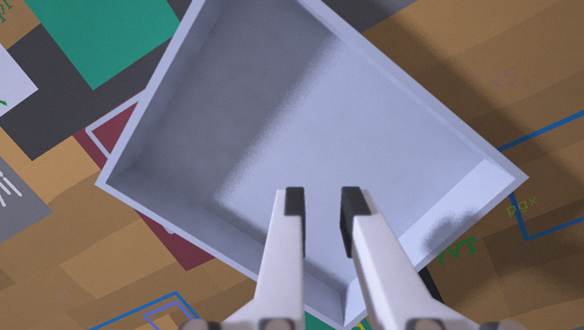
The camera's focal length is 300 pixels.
> the tray at 306,126 further than 9 cm from cam
Write 1 for yes and 0 for no.
1
> is the surface at 418,49 closer than 22 cm to the camera
Write 1 for yes and 0 for no.
1
> whether the surface at 94,37 is farther from the viewer than the surface at 503,207
Write 1 for yes and 0 for no.
0
